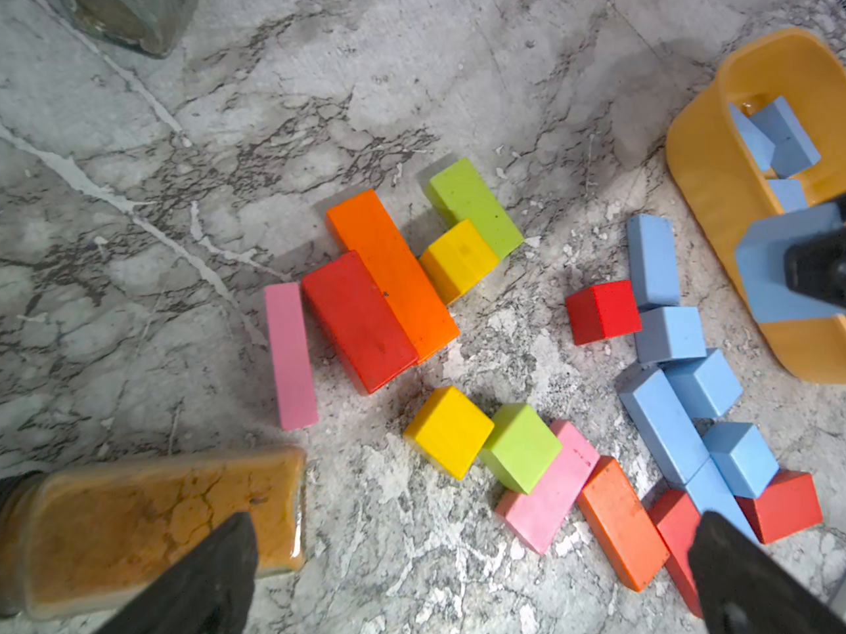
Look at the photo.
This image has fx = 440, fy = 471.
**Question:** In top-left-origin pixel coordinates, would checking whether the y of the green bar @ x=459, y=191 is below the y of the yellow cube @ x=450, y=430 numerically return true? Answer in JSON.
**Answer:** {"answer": "yes"}

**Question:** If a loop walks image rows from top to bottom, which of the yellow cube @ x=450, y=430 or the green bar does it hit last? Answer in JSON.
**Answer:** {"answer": "the yellow cube"}

